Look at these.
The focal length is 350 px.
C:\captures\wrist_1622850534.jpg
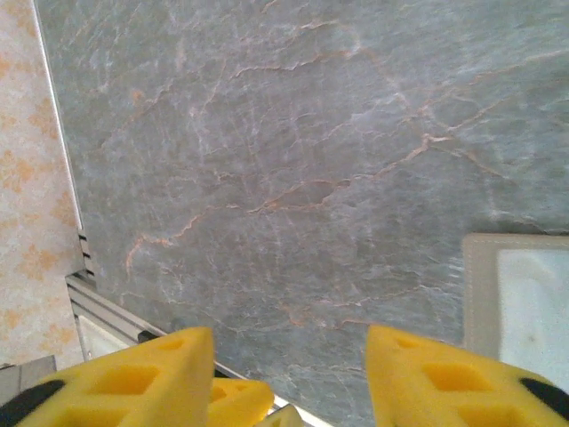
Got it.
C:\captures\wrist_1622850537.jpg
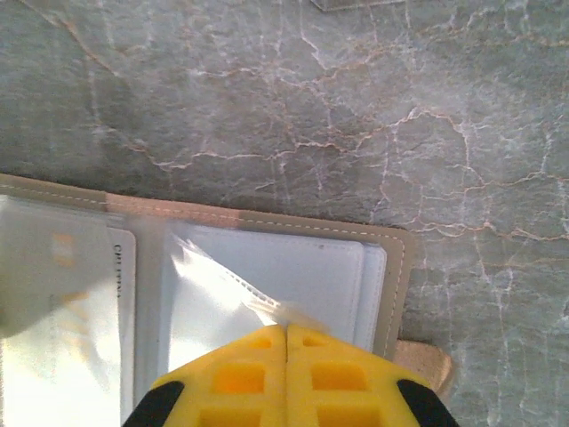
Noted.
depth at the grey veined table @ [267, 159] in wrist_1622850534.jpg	26.1 centimeters
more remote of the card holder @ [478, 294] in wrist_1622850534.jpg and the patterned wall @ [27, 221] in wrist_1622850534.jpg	the patterned wall
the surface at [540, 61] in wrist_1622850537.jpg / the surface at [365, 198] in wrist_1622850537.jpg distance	6.5 centimeters
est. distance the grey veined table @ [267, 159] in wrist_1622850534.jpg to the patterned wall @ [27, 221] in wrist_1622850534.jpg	44.6 centimeters
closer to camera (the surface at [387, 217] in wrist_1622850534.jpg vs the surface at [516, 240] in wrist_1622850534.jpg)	the surface at [516, 240] in wrist_1622850534.jpg
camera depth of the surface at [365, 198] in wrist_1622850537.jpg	11.5 centimeters
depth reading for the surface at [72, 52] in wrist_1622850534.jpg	37.9 centimeters
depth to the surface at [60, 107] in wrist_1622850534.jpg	42.9 centimeters
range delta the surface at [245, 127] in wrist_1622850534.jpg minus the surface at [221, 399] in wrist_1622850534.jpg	9.2 centimeters
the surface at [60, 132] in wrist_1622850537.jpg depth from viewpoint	11.8 centimeters
